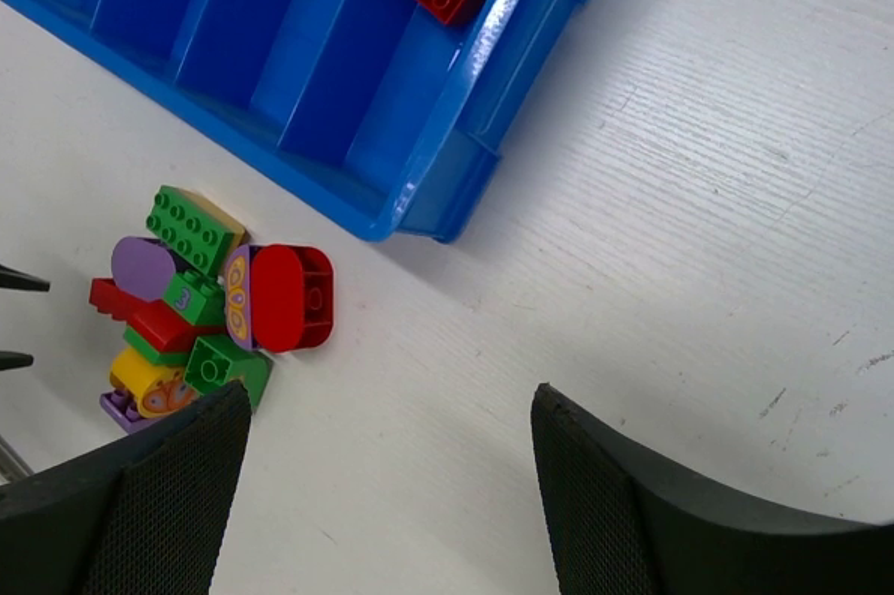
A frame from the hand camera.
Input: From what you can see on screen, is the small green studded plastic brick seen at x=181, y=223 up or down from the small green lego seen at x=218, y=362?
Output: up
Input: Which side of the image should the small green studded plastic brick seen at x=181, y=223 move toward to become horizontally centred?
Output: right
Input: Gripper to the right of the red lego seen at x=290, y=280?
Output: yes
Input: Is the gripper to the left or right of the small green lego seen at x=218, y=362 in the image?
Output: right
